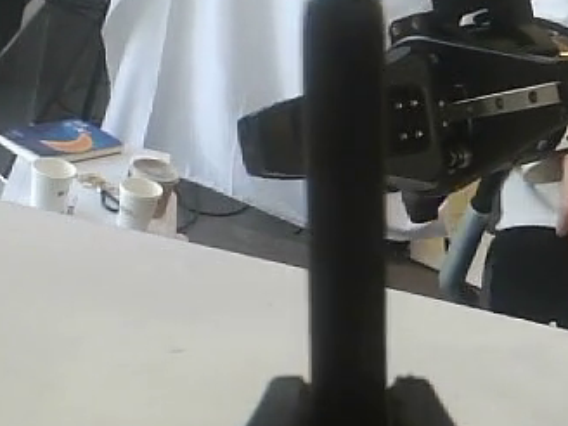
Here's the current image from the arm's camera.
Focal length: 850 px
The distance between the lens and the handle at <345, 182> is 3.8 inches.
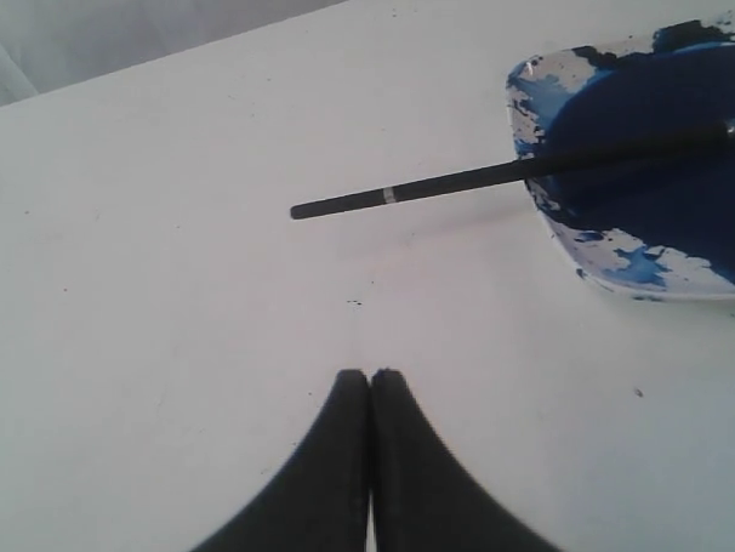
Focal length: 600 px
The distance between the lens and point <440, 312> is 12.0 inches.
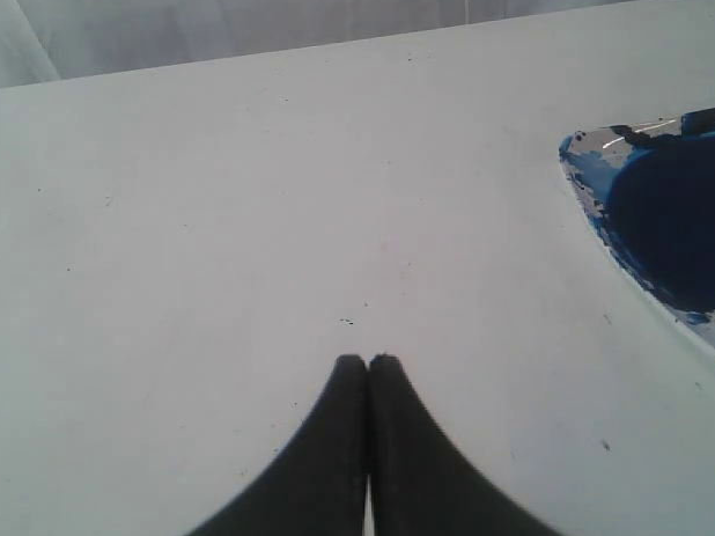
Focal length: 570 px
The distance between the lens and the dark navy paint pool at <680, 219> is 12.8 inches.
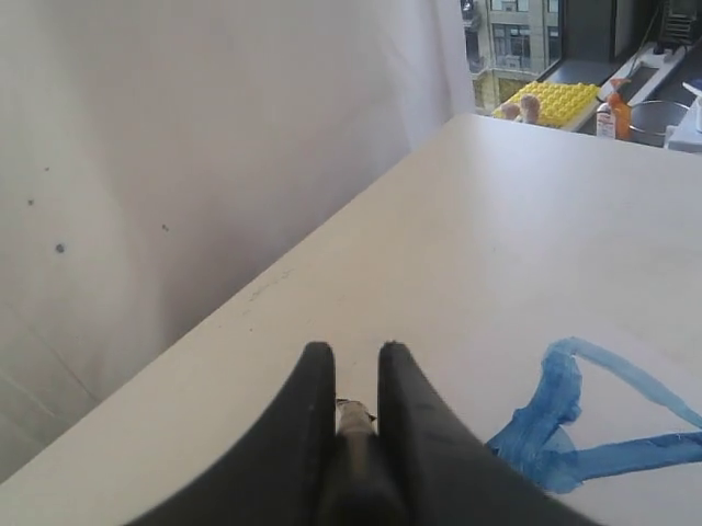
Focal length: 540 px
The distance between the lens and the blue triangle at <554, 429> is 18.4 inches.
